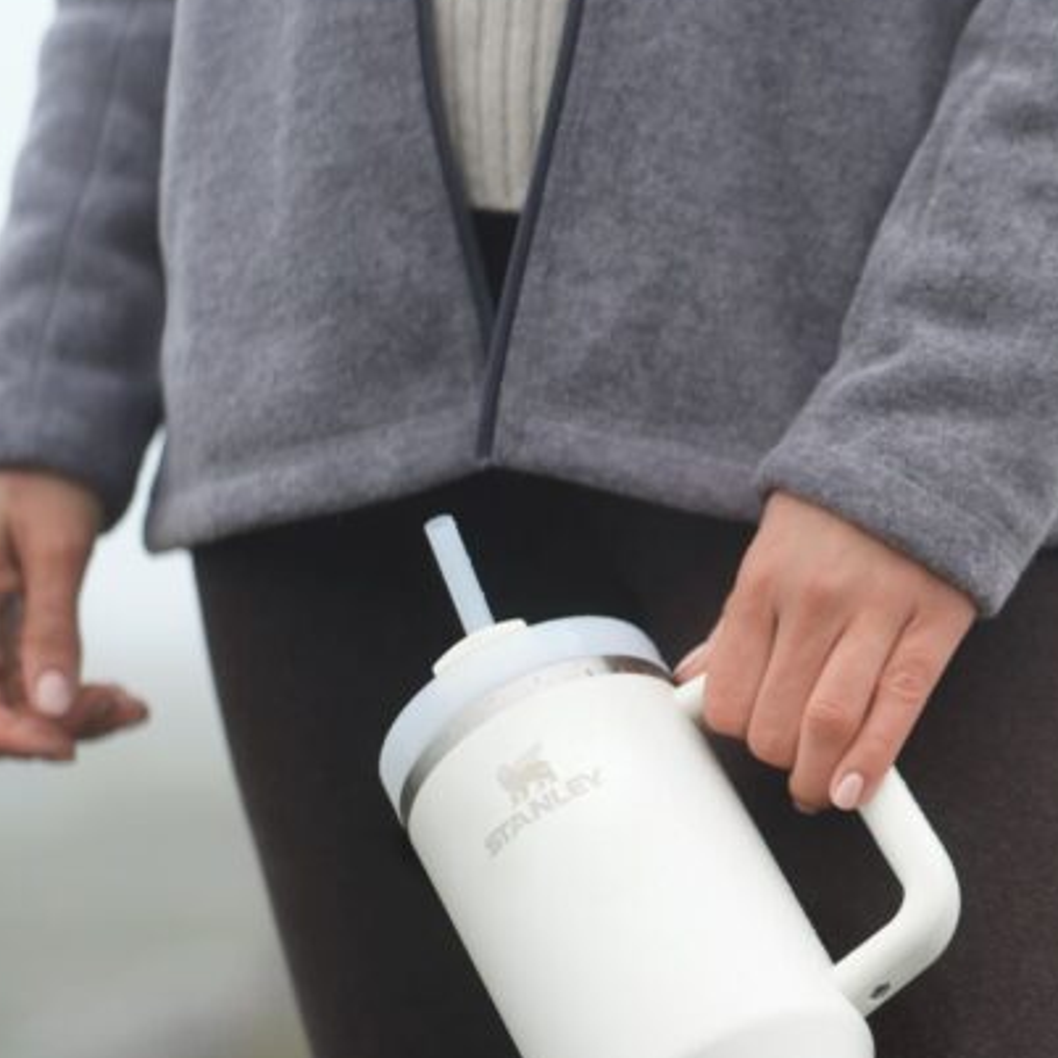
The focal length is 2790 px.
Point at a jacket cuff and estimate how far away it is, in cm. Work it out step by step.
Location: (898, 509)
Opposite edges: (780, 438), (1017, 577)
Size in the image = sqrt((1017 - 780)**2 + (577 - 438)**2) = 275 px
True size ~ 8.5 cm
Distance = focal length * true size / size in the image = 2790 * 8.5 / 275 = 86.2 cm
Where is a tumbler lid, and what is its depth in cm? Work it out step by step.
Location: (496, 669)
Opposite edges: (377, 764), (609, 614)
Size in the image = sqrt((609 - 377)**2 + (764 - 614)**2) = 276 px
True size ~ 8.7 cm
Distance = focal length * true size / size in the image = 2790 * 8.7 / 276 = 87.9 cm
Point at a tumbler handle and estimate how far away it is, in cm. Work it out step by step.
Location: (911, 875)
Opposite edges: (709, 672), (935, 961)
Size in the image = sqrt((935 - 709)**2 + (961 - 672)**2) = 367 px
True size ~ 11.3 cm
Distance = focal length * true size / size in the image = 2790 * 11.3 / 367 = 85.9 cm
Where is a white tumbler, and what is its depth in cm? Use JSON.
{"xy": [688, 1001], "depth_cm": 82.0}
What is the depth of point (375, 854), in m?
1.053
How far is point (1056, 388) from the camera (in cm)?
87.6
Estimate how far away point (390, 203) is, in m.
0.977
